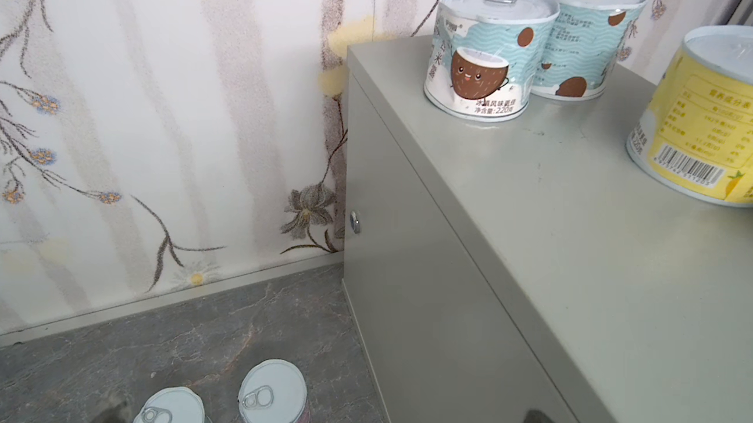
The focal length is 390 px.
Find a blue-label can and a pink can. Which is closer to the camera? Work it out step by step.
Blue-label can: at (492, 27), depth ≈ 23.2 cm
Pink can: at (271, 390), depth ≈ 42.9 cm
Depths: 23.2 < 42.9
Closer to the camera: blue-label can
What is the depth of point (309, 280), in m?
0.611
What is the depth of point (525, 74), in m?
0.250
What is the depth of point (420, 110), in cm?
28.0
